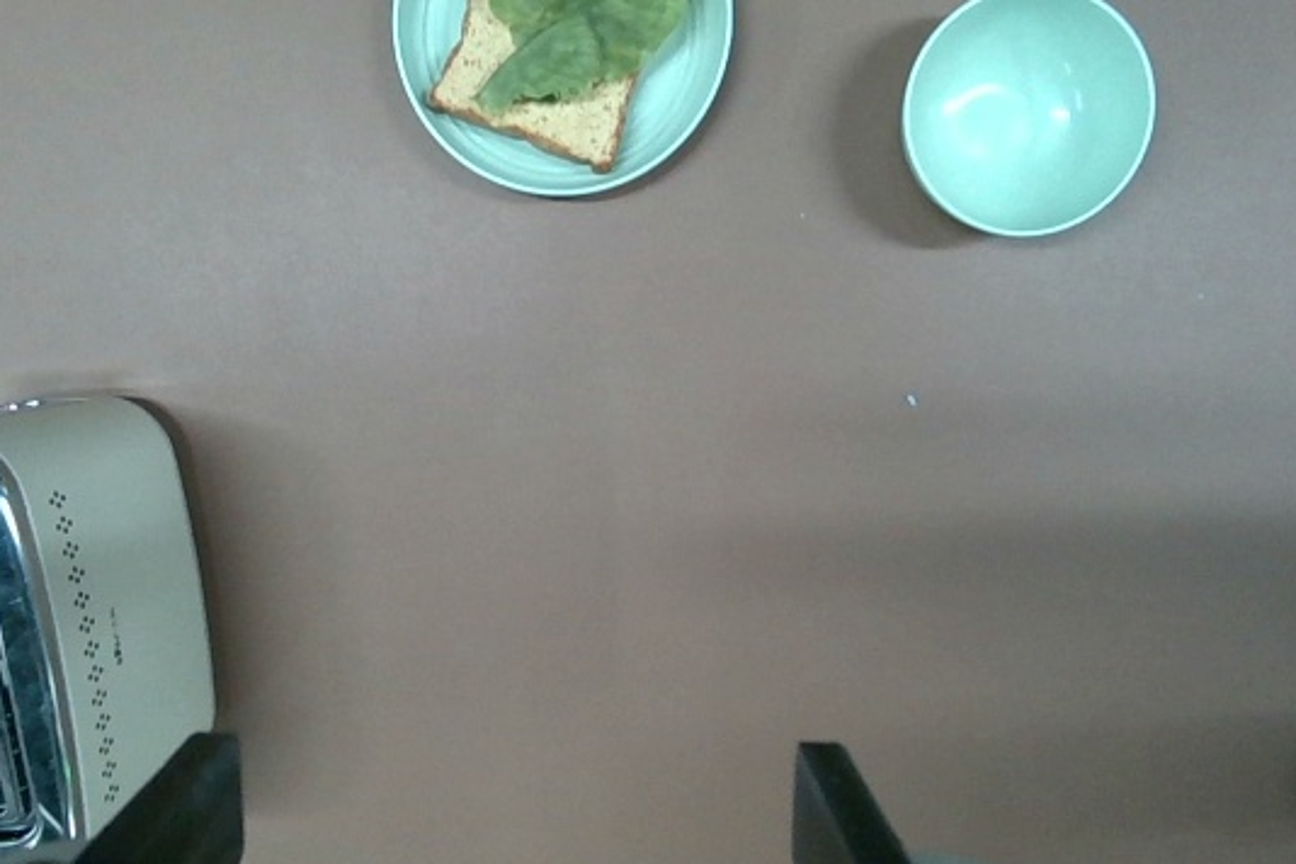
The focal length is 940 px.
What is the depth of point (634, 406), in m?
0.594
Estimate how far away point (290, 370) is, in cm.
60.2
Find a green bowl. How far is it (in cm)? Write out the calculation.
Location: (1032, 110)
Opposite edges: (904, 110), (1154, 110)
Apparent size = 1154 − 904 = 250 px
True size ≈ 13.3 cm
Distance from the camera = focal length × true size / apparent size = 940 × 13.3 / 250 = 50.0 cm
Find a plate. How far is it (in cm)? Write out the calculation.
Location: (680, 81)
Opposite edges: (394, 20), (731, 20)
Apparent size = 731 − 394 = 337 px
True size ≈ 19.8 cm
Distance from the camera = focal length × true size / apparent size = 940 × 19.8 / 337 = 55.2 cm
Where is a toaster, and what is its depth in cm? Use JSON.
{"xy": [13, 537], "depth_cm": 44.3}
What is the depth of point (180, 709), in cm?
56.8
